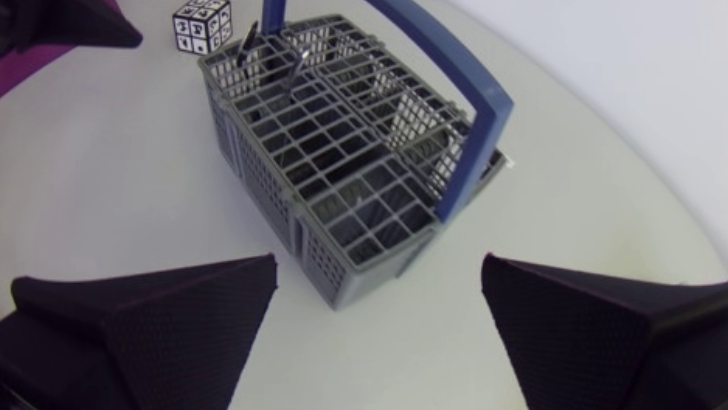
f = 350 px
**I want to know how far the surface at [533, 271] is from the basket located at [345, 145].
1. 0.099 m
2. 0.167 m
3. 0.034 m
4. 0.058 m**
2

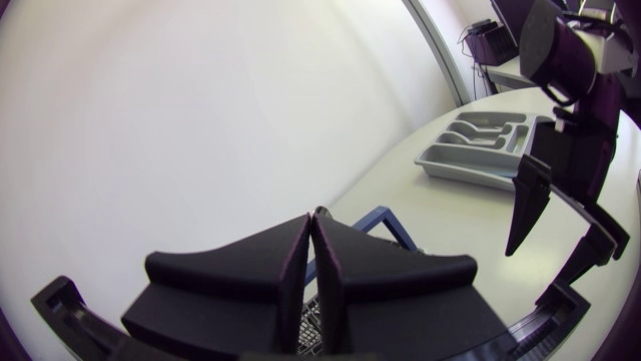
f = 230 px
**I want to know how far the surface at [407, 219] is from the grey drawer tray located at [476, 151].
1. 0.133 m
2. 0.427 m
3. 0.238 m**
3

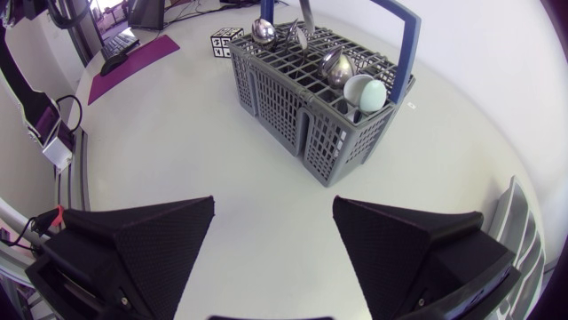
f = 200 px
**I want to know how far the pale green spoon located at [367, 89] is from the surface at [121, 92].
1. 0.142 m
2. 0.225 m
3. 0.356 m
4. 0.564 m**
4

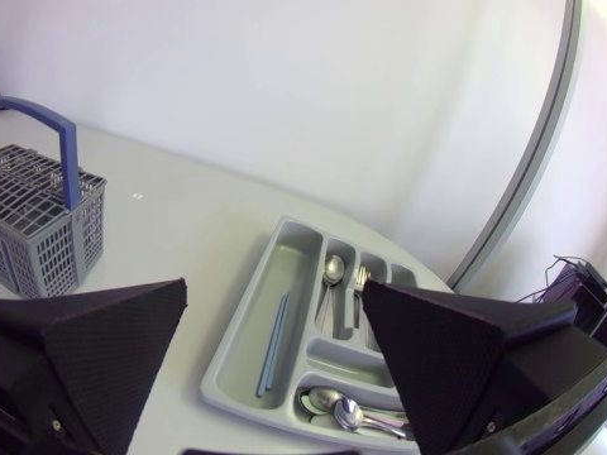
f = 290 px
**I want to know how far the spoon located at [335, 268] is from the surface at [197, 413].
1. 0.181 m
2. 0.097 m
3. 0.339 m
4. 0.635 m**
3

